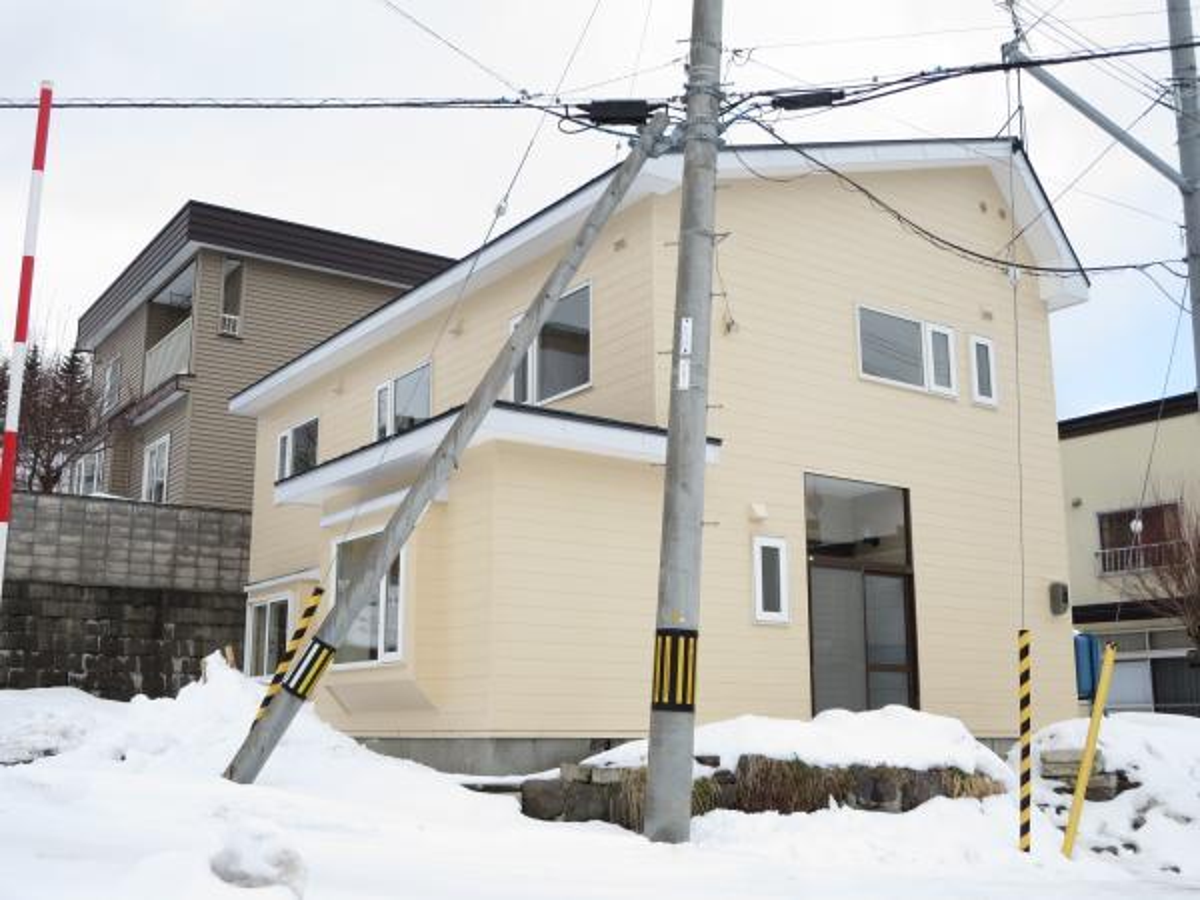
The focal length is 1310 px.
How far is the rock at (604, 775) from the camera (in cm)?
1071.9
